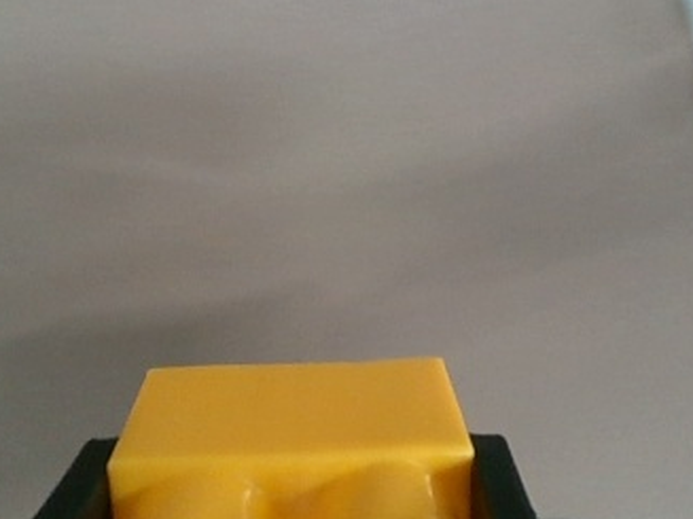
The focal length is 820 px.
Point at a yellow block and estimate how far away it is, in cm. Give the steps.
Pixel: (274, 490)
Edge pixels: (115, 509), (469, 509)
Size in pixels = 469 − 115 = 354 px
Actual size ≈ 6.0 cm
Depth = focal length × actual size / size in pixels = 820 × 6.0 / 354 = 13.9 cm
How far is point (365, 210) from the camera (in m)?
0.278
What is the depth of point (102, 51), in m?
0.248
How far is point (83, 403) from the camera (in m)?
0.273
